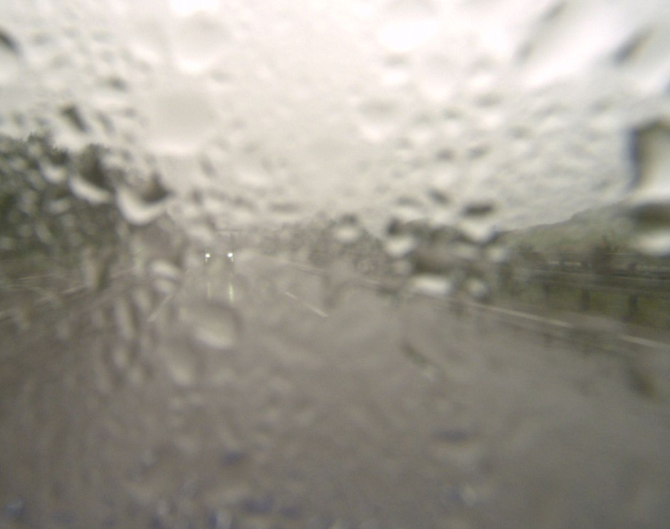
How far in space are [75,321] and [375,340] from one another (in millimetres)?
6729

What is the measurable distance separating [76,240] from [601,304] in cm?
6335

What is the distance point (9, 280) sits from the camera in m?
25.5

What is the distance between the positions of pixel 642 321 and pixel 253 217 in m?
10.5

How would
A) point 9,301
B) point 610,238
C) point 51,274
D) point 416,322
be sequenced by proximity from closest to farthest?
1. point 416,322
2. point 9,301
3. point 51,274
4. point 610,238

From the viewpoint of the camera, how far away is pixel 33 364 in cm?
745

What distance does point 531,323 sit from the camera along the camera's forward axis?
11.6 meters

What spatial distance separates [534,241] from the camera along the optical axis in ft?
219

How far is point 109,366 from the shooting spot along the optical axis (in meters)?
7.31

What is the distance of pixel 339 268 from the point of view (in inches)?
1221

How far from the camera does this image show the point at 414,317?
12.5 m

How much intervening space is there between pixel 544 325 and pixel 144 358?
7518 mm

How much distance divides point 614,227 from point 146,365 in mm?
54126

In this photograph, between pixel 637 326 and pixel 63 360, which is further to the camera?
pixel 637 326

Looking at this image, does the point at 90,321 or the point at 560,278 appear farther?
the point at 560,278

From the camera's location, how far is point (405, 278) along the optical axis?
23127 millimetres

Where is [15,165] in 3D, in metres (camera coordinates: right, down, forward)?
(-33.62, -10.36, 53.07)

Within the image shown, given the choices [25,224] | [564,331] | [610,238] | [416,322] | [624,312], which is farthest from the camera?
[610,238]

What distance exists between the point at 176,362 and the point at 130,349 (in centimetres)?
216

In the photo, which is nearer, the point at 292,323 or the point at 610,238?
the point at 292,323

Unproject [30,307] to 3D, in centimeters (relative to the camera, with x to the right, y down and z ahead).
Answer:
(-850, 123, 1426)

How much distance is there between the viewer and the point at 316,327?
11.0 metres

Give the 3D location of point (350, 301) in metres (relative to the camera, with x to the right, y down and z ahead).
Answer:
(0.20, 0.96, 15.35)
